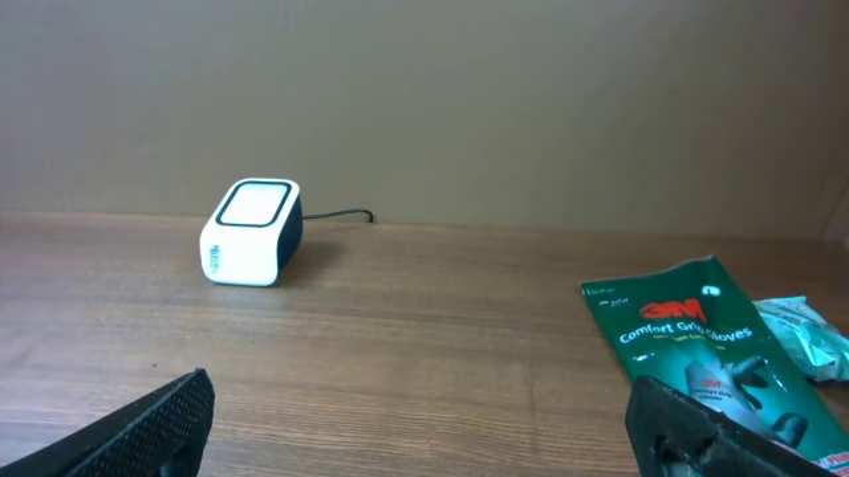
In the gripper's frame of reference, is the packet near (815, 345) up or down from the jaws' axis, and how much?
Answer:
down 15.8 cm
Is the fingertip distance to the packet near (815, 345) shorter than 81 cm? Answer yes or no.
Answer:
yes
